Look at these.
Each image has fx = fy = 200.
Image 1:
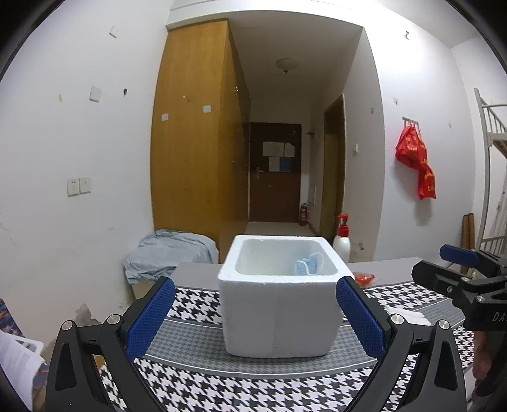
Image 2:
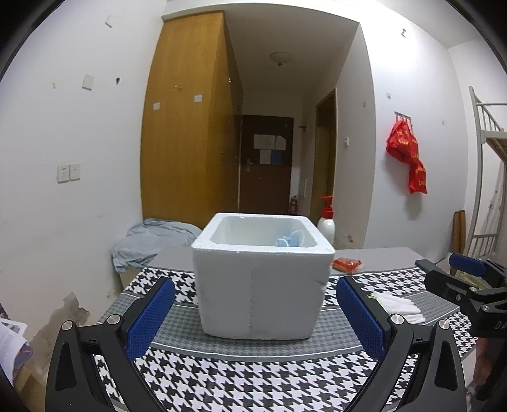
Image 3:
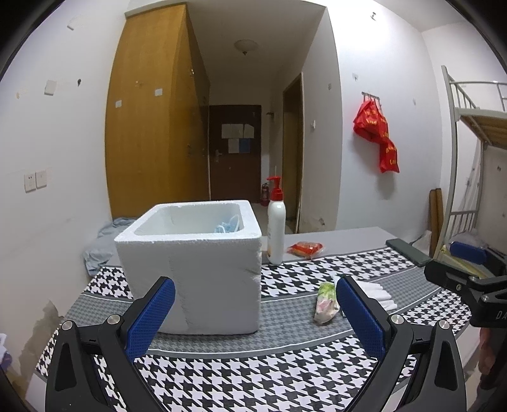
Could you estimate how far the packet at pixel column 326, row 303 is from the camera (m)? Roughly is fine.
Roughly 0.3 metres.
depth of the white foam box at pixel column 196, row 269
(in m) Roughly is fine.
Roughly 0.2 metres.
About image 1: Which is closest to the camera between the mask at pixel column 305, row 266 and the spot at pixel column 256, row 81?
The mask at pixel column 305, row 266.
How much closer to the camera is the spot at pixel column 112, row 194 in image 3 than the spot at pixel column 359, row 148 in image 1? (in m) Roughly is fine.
0.3 metres.
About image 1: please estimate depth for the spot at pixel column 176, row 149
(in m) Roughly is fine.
Roughly 1.4 metres.
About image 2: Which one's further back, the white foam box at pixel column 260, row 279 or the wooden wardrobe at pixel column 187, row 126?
The wooden wardrobe.
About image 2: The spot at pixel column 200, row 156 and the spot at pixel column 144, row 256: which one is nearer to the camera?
The spot at pixel column 144, row 256.
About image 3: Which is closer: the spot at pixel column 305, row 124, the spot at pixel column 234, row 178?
The spot at pixel column 305, row 124.
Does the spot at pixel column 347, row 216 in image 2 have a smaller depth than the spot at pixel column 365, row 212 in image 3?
No.
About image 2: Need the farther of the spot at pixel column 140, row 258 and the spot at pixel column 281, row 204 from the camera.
The spot at pixel column 281, row 204.
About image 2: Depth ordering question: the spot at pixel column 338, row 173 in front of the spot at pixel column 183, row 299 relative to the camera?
No.
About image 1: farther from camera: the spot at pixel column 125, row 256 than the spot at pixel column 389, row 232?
No.
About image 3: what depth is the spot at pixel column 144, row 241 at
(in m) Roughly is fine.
Roughly 0.2 metres.
